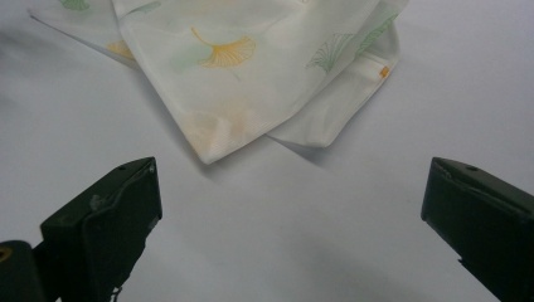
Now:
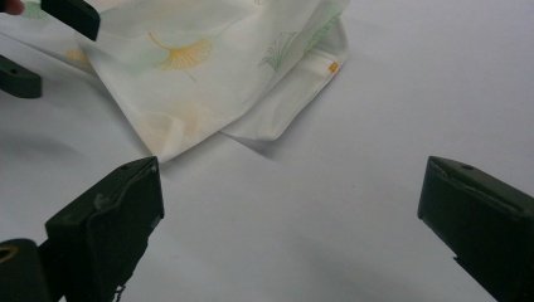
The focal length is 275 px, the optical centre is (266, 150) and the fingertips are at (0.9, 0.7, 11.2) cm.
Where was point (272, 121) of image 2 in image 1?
[322, 126]
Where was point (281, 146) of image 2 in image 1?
[331, 153]
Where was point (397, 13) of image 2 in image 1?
[450, 16]
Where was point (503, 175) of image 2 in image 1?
out of view
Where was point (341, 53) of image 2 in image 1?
[392, 57]
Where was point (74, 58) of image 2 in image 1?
[117, 51]
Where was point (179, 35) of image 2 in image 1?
[222, 32]
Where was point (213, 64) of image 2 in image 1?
[257, 63]
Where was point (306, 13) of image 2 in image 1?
[362, 14]
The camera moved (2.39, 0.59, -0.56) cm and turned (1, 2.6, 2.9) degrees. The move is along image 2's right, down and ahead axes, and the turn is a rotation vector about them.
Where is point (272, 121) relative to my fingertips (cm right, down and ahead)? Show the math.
Match in image 1: (322, 126)
Lens distortion: small
Without the rotation = (322, 126) rotated by (-1, -2.6, -2.9) degrees = (308, 129)
Disparity in x = 308 − 272 = 36 px
Pixels from centre = 308 − 266 = 42 px
Depth = (focal length × move right − pixels from centre × move ahead) ÷ disparity = (275 × 2.39 − 42 × (-0.56)) ÷ 36 = (657.25 − (-23.52)) ÷ 36 = 680.77 ÷ 36 = 18.9 cm
Right of the camera = (x − centre x) × depth ÷ focal length = (272 − 266) × 18.9 ÷ 275 = 0.4 cm
Down from the camera = (y − centre y) × depth ÷ focal length = (121 − 150) × 18.9 ÷ 275 = -2.0 cm
From the fingertips = (right, down, depth) − fingertips = (0.4, -2.0, 18.9) − (0.9, 0.7, 11.2) = (-0.5, -2.7, 7.7) cm
Is that point where the fingertips would close? no
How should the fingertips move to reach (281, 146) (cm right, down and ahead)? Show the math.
Match in image 1: (331, 153)
Lens distortion: small
Without the rotation = (331, 153) rotated by (-1, -2.6, -2.9) degrees = (318, 155)
Disparity in x = 318 − 281 = 37 px
Pixels from centre = 318 − 266 = 52 px
Depth = (focal length × move right − pixels from centre × move ahead) ÷ disparity = (275 × 2.39 − 52 × (-0.56)) ÷ 37 = (657.25 − (-29.12)) ÷ 37 = 686.37 ÷ 37 = 18.6 cm
Right of the camera = (x − centre x) × depth ÷ focal length = (281 − 266) × 18.6 ÷ 275 = 1.0 cm
Down from the camera = (y − centre y) × depth ÷ focal length = (146 − 150) × 18.6 ÷ 275 = -0.3 cm
From the fingertips = (right, down, depth) − fingertips = (1.0, -0.3, 18.6) − (0.9, 0.7, 11.2) = (0.1, -1.0, 7.4) cm
Is that point where the fingertips would close? no
